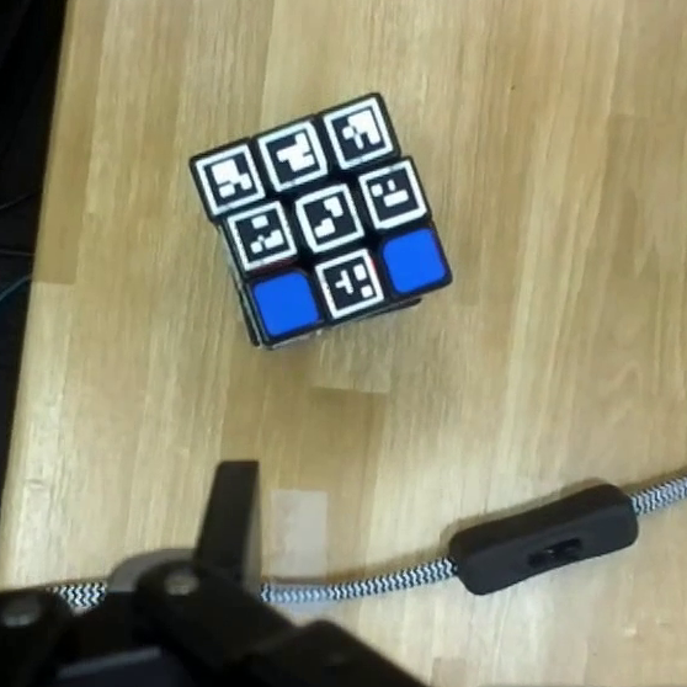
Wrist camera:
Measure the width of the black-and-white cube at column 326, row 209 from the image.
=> 16 mm
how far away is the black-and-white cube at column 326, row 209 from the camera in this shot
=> 242 mm
